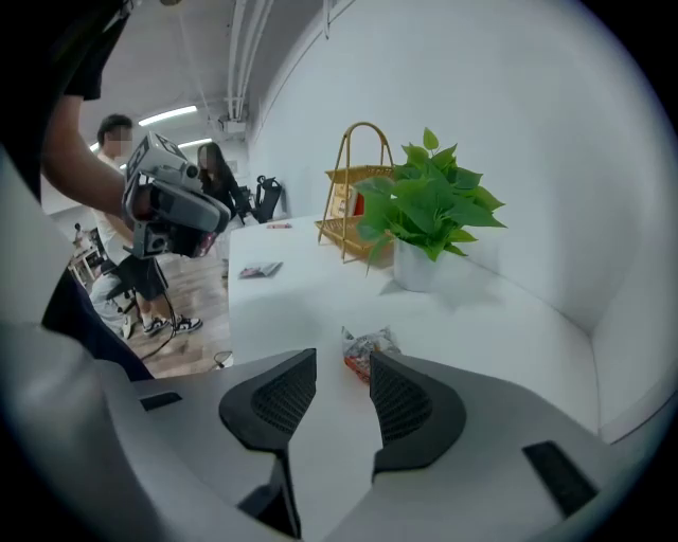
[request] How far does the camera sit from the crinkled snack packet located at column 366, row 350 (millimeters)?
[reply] 171 mm.
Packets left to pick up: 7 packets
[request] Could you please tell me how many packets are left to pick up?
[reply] 7 packets
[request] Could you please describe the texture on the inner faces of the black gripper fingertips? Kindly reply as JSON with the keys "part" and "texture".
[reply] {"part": "gripper fingertips", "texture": "fine raised grid"}
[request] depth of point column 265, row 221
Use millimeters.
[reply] 1878 mm.
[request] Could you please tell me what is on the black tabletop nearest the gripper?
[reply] The tabletop is actually white; a crumpled packet is there.
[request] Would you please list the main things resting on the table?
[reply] A potted plant, a tiered basket and some packets.
